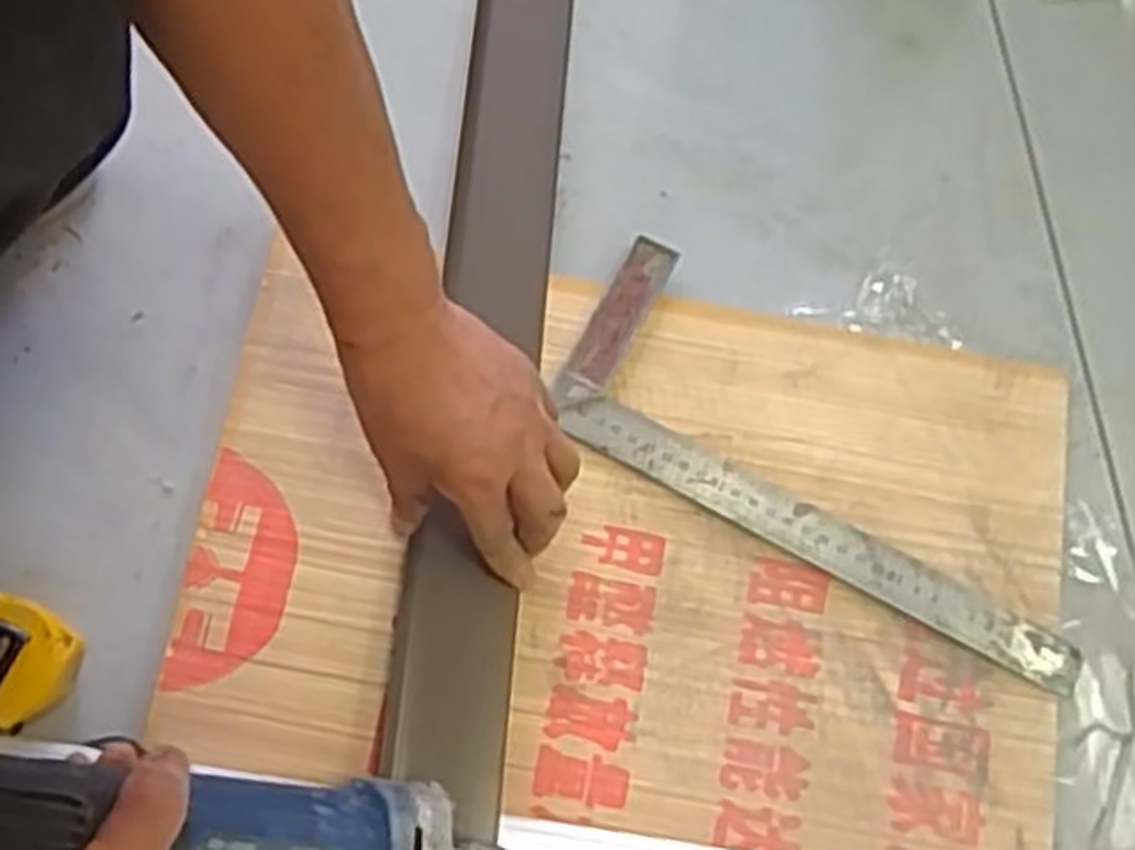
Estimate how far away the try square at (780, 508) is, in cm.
59.4
